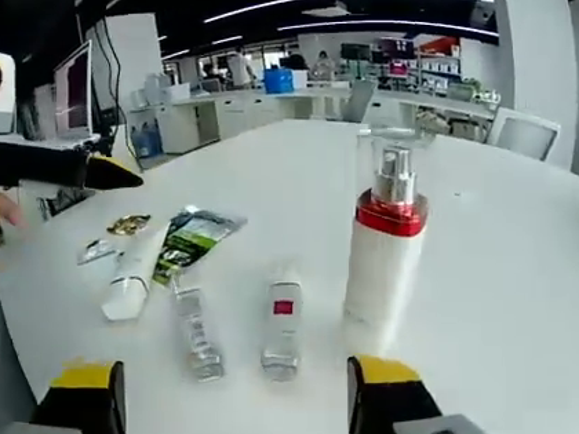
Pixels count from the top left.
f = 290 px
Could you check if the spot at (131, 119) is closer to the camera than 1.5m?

No.

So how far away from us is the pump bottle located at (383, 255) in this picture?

Its depth is about 0.15m.

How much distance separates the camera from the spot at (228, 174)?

0.60m or so.

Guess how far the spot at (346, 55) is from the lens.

About 4.89m from the camera.

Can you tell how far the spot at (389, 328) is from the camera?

0.17m from the camera.

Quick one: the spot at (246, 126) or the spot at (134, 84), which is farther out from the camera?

Looks like the spot at (134, 84).

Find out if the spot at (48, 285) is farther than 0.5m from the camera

No.

